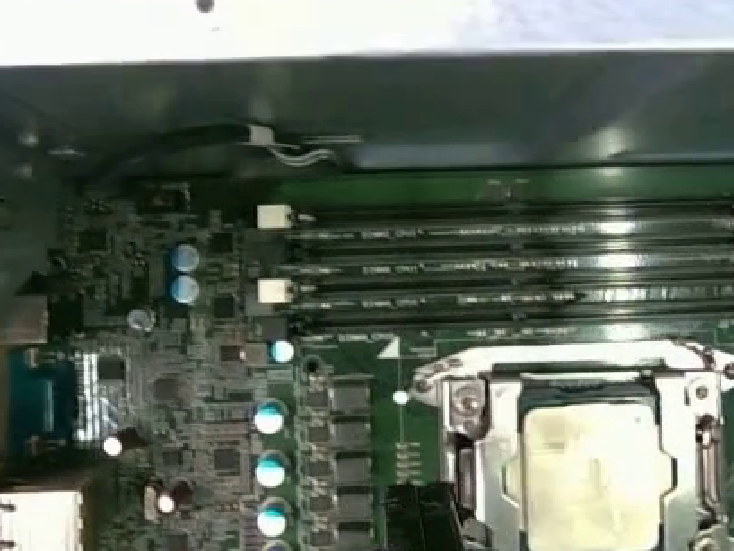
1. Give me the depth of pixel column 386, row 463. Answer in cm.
Maybe 21.3 cm.
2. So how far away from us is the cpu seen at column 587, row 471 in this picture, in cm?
I'd estimate 20.7 cm.
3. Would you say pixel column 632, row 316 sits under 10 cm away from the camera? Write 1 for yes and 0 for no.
0
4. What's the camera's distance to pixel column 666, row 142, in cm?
It's roughly 18.6 cm from the lens.
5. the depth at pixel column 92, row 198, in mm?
Looks like 209 mm.
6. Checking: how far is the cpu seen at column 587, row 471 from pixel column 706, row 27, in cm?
I'd say 16.6 cm.
